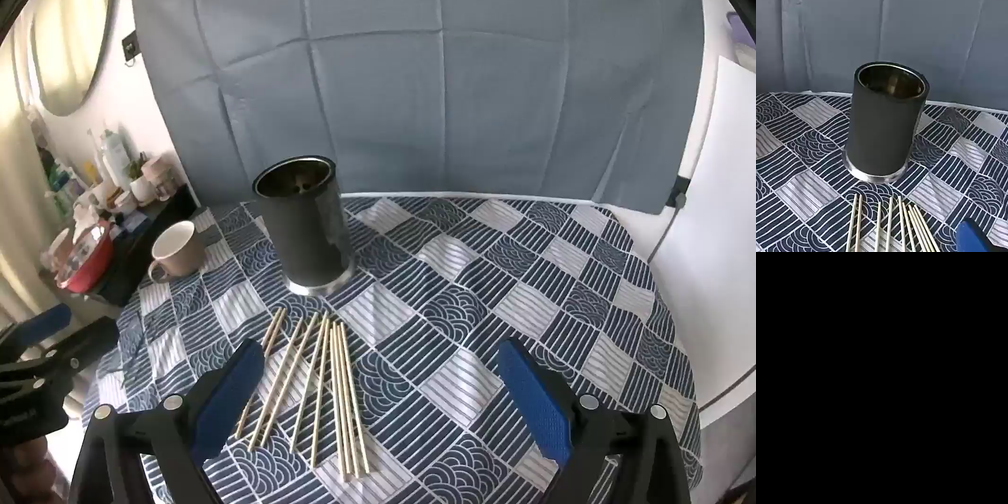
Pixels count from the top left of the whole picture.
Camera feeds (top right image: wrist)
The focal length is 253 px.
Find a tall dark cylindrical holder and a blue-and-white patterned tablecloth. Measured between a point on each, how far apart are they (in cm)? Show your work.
Tall dark cylindrical holder: pixel (886, 120), depth ≈ 33.8 cm
Blue-and-white patterned tablecloth: pixel (788, 194), depth ≈ 38.8 cm
Difference in the image plane ≈ 18.4 cm
Depth difference = 38.8 − 33.8 = 5.0 cm
Distance = √(difference in the image plane² + depth difference²) = √(18.4² + 5.0²) = 19.1 cm
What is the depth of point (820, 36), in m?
0.484
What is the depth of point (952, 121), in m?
0.555
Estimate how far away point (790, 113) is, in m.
0.532
